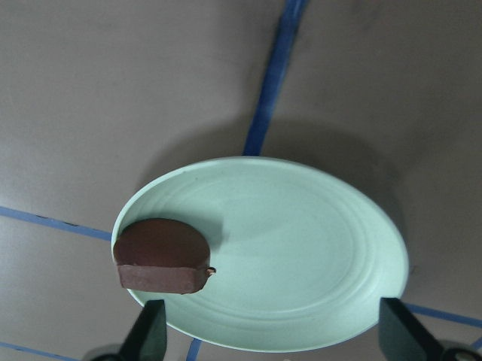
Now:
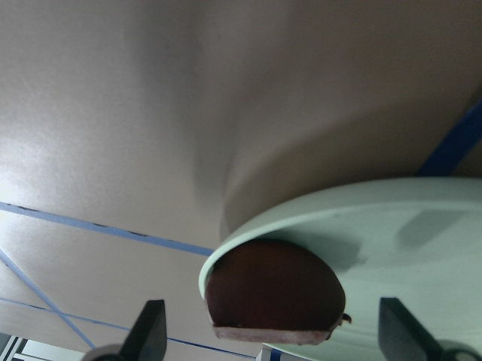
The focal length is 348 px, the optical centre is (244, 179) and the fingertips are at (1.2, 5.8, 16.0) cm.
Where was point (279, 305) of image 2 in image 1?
[163, 251]
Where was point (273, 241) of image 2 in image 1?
[163, 218]
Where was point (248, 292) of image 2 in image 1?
[142, 244]
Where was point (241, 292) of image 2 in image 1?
[137, 244]
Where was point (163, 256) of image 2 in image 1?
[88, 248]
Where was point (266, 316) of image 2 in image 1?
[154, 258]
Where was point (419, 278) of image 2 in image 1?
[265, 248]
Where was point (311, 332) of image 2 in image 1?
[185, 271]
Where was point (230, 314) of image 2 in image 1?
[129, 258]
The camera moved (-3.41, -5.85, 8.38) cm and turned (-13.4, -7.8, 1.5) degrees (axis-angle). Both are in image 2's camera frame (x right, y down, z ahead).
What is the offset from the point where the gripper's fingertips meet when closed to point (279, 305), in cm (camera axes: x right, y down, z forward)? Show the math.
Same point in image 1: (163, 251)
Lens distortion: small
Without the rotation = (163, 251) rotated by (13.4, 7.8, -1.5) degrees = (214, 169)
Parallax in y = 169 - 305 = -136 px
Pixels from centre = 169 - 179 = -10 px
Depth = (focal length · move down - pixels from centre · move ahead) / parallax = (348 · (-5.85) - (-10) · 8.38) / (-136) = (-2035.8 - (-83.8)) / (-136) = -1952 / (-136) = 14.4 cm
Right of the camera = (x - centre x) · depth / focal length = (279 - 244) · 14.4 / 348 = 1.4 cm
Down from the camera = (y - centre y) · depth / focal length = (305 - 179) · 14.4 / 348 = 5.2 cm
From the fingertips = (right, down, depth) - fingertips = (1.4, 5.2, 14.4) - (1.2, 5.8, 16.0) = (0.2, -0.6, -1.6) cm
Would closing now pinch that exact spot? yes
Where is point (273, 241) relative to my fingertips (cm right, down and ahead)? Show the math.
Same point in image 1: (163, 218)
Lens distortion: small
Without the rotation = (163, 218) rotated by (13.4, 7.8, -1.5) degrees = (212, 138)
Parallax in y = 138 - 241 = -103 px
Pixels from centre = 138 - 179 = -41 px
Depth = (focal length · move down - pixels from centre · move ahead) / parallax = (348 · (-5.85) - (-41) · 8.38) / (-103) = (-2035.8 - (-343.58)) / (-103) = -1692.22 / (-103) = 16.4 cm
Right of the camera = (x - centre x) · depth / focal length = (273 - 244) · 16.4 / 348 = 1.4 cm
Down from the camera = (y - centre y) · depth / focal length = (241 - 179) · 16.4 / 348 = 2.9 cm
From the fingertips = (right, down, depth) - fingertips = (1.4, 2.9, 16.4) - (1.2, 5.8, 16.0) = (0.2, -2.9, 0.4) cm
Would closing now pinch that exact spot? no
